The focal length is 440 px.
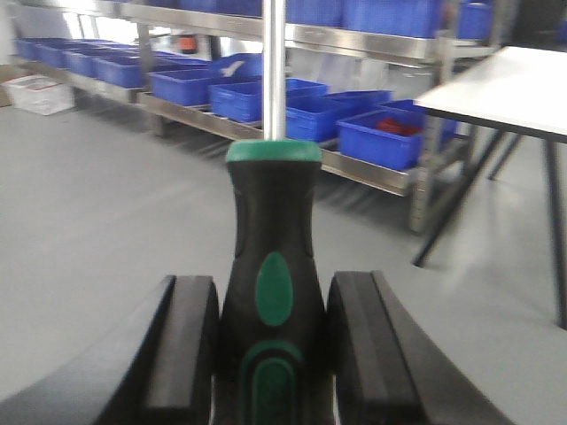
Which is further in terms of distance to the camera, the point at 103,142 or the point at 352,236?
the point at 103,142

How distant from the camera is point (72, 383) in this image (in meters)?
0.069

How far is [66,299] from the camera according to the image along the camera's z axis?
166.6 cm

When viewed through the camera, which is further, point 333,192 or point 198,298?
point 333,192

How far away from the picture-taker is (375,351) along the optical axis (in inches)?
3.21

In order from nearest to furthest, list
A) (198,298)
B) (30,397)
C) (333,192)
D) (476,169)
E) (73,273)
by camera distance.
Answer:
(30,397) < (198,298) < (476,169) < (73,273) < (333,192)

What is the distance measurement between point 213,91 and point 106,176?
802 millimetres

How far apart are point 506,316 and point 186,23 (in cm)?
194.3

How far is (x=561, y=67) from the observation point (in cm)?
186.2

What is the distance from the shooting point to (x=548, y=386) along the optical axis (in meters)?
1.320

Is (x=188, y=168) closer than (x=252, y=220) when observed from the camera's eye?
No

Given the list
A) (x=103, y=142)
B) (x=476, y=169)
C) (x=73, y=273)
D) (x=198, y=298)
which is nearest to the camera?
(x=198, y=298)

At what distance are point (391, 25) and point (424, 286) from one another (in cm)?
100.2

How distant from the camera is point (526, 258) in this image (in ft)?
6.108

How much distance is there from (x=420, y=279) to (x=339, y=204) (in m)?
0.635

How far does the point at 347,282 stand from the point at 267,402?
0.032 m

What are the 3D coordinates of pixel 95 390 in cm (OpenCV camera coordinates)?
(-2.7, 3.0, 6.7)

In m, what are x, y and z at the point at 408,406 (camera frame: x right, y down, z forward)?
(0.021, 0.033, 0.069)

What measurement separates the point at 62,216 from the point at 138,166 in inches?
24.19

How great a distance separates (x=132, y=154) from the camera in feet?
9.276

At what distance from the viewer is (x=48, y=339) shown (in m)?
1.499

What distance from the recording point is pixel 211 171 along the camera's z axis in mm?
2613

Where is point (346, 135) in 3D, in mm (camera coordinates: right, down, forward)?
(320, -260, 1927)
